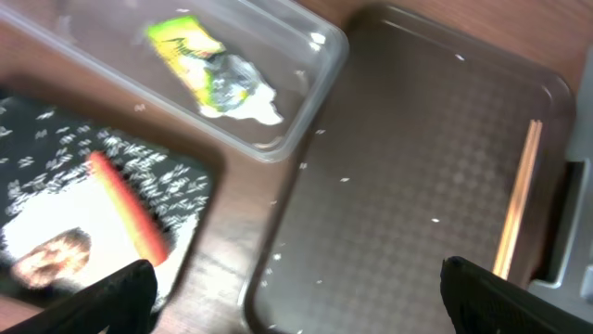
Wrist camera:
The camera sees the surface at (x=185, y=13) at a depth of 35.1 centimetres.
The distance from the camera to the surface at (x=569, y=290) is 30.8 centimetres.
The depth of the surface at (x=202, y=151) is 34.2 centimetres.
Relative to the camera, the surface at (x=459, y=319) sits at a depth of 8.7 centimetres.
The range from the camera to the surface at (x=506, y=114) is 36.3 centimetres.
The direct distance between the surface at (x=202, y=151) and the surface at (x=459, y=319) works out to 30.6 centimetres.
